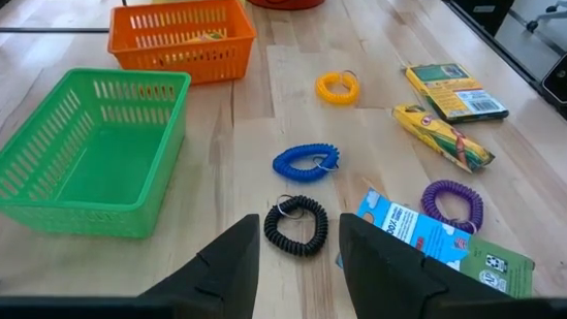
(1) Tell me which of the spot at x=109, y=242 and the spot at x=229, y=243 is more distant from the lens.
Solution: The spot at x=109, y=242
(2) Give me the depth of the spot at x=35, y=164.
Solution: 247 millimeters
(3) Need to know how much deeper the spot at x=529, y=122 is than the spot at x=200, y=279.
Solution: 309 millimeters
